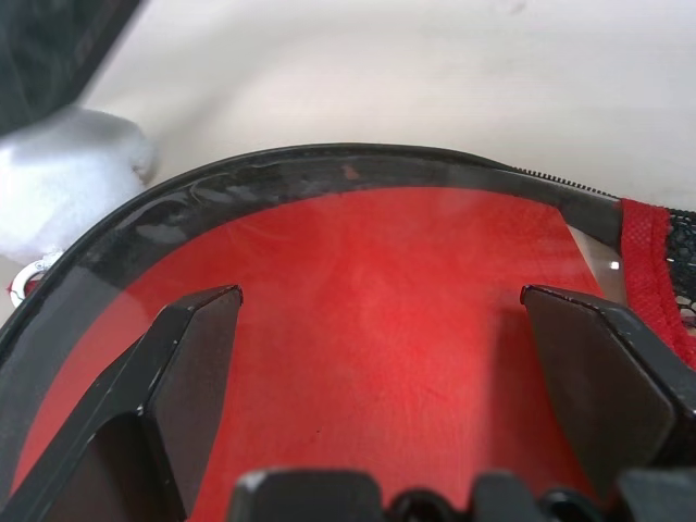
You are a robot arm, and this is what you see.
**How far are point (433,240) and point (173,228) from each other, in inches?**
3.1

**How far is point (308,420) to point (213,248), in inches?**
2.3

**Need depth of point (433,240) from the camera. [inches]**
4.8

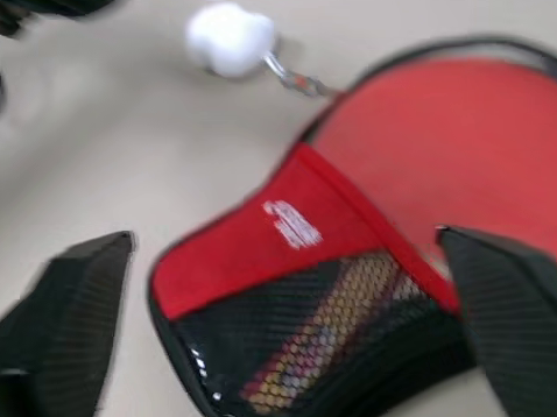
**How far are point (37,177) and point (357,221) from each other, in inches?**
8.8

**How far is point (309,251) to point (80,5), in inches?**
5.9

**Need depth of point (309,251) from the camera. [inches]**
9.1

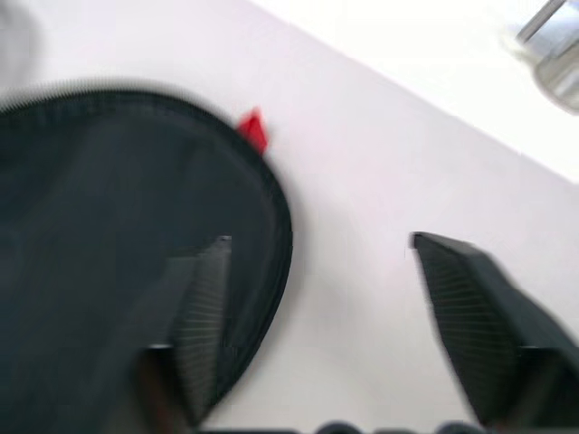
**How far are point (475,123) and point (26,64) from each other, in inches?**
13.4

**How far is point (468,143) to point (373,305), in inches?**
7.0

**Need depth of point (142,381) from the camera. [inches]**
2.4

